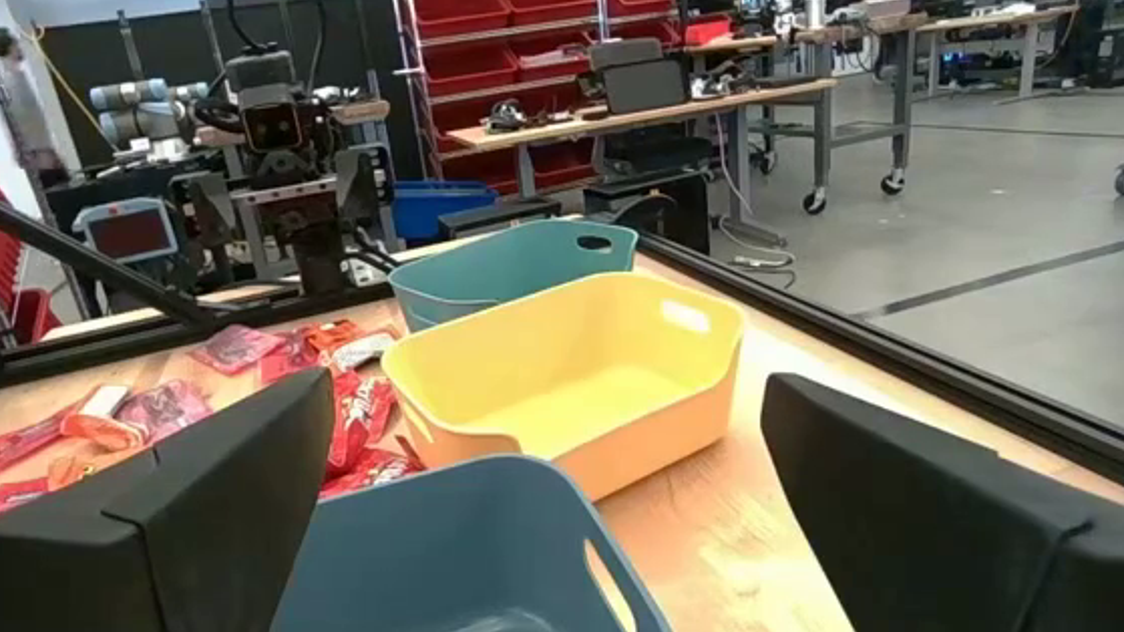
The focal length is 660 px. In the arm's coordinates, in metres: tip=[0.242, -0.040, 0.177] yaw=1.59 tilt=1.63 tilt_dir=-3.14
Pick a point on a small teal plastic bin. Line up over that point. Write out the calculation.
Small teal plastic bin: pixel (443, 552)
Going straight down, the gripper lands: below the image
Offset right in the image ≈ -0.045 m
Offset up in the image ≈ 0.087 m
Image right, in the arm's axes = (cos(yaw), sin(yaw)) = (cos(1.59), sin(1.59)) = (-0.019, 1.000)
Image up, in the arm's axes = (-sin(yaw), cos(yaw)) = (-1.000, -0.019)
Move = offset right × image right + offset up × image up = -0.045 × (-0.019, 1.000) + 0.087 × (-1.000, -0.019) = (-0.086, -0.047) m
Target = tip + move = (0.242, -0.040) + (-0.086, -0.047) = (0.156, -0.087) m
Length of the move = √((-0.086)² + (-0.047)²) = 0.098 m
Lined up before moving (within 0.02 m)? 0.098 ≥ 0.02, so no
